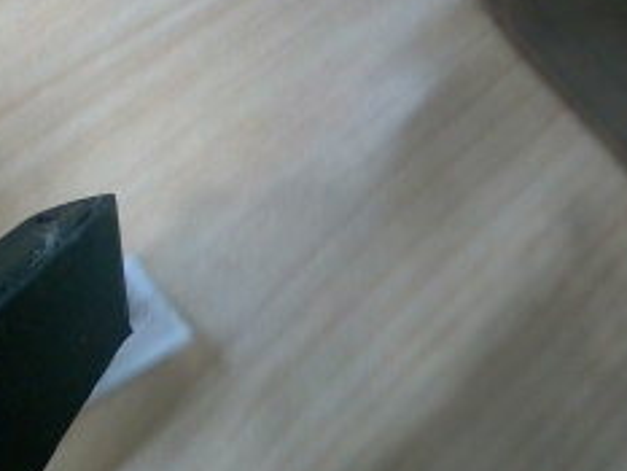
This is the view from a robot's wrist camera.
distance camera the spot at [176, 275]
Use cm. Round it. -> Judging by eye, the spot at [176, 275] is 15 centimeters from the camera.
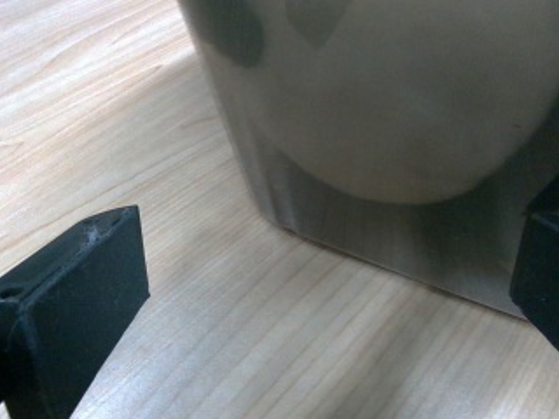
distance camera the spot at [345, 360]
Use cm. Round it. -> Judging by eye, the spot at [345, 360] is 14 centimeters from the camera.
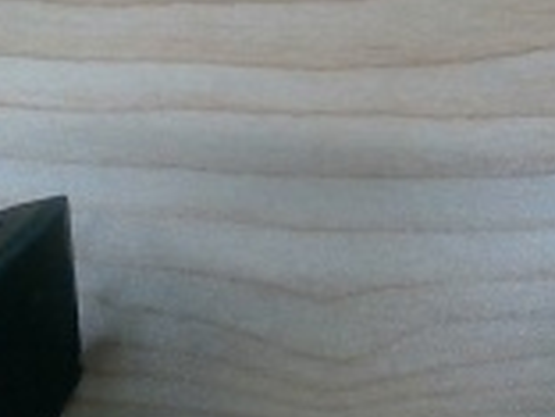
distance camera the spot at [336, 244]
Use cm. Round it. -> Judging by eye, the spot at [336, 244] is 11 centimeters from the camera.
